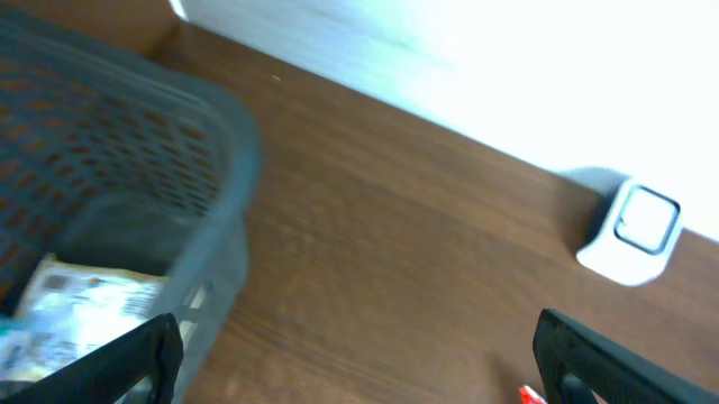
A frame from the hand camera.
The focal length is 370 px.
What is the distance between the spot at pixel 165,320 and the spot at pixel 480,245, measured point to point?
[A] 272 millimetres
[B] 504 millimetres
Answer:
[B] 504 millimetres
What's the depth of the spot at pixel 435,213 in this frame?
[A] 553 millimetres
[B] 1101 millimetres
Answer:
[A] 553 millimetres
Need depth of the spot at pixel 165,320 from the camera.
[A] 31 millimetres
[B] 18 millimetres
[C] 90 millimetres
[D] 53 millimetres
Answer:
[C] 90 millimetres
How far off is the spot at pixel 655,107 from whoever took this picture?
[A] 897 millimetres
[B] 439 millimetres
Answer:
[B] 439 millimetres
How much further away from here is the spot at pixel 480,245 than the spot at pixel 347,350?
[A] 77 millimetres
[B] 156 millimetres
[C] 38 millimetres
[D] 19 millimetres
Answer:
[A] 77 millimetres
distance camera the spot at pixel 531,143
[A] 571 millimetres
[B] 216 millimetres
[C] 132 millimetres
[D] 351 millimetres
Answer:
[A] 571 millimetres
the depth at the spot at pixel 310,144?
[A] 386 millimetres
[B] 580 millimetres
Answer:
[B] 580 millimetres
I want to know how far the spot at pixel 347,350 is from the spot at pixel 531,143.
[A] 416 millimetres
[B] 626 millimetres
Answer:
[A] 416 millimetres
